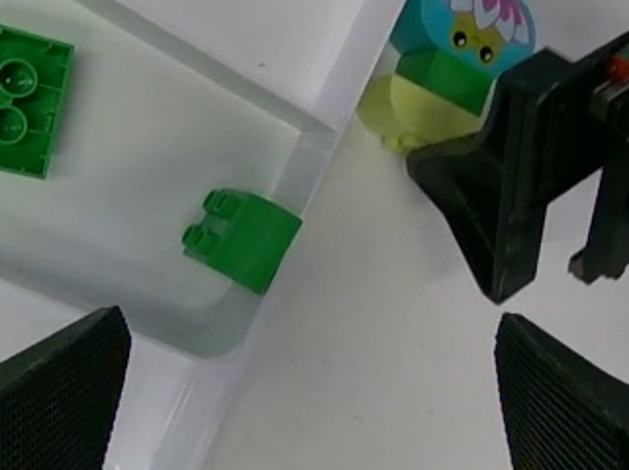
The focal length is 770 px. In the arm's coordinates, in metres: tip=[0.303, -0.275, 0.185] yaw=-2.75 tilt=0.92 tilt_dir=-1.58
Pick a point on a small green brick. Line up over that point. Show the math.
Small green brick: pixel (16, 79)
Spot straight below the gripper: (128, 252)
Gap right in the picture ≈ -0.041 m
Gap up in the picture ≈ 0.062 m
Picture right, in the arm's axes = (cos(yaw), sin(yaw)) = (cos(-2.75), sin(-2.75)) = (-0.924, -0.382)
Picture up, in the arm's axes = (-sin(yaw), cos(yaw)) = (0.382, -0.924)
Move = gap right × picture right + gap up × picture up = -0.041 × (-0.924, -0.382) + 0.062 × (0.382, -0.924) = (0.062, -0.042) m
Goal = tip + move = (0.303, -0.275) + (0.062, -0.042) = (0.365, -0.317) m
Distance to move = √(0.062² + (-0.042)²) = 0.075 m
Lined up already (within 0.02 m)? 0.075 ≥ 0.02, so no
